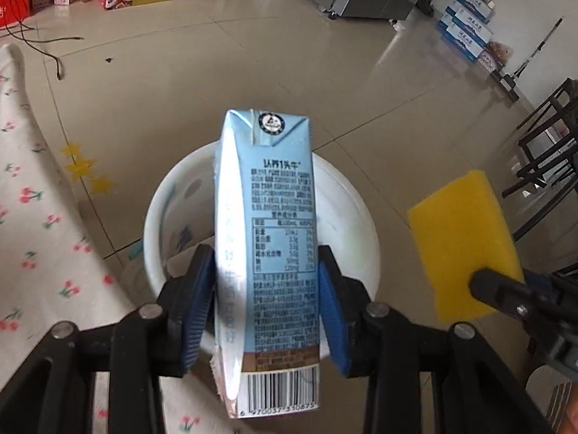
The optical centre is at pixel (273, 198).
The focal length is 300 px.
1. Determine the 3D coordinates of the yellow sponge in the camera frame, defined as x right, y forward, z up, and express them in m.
(0.115, 0.147, -0.027)
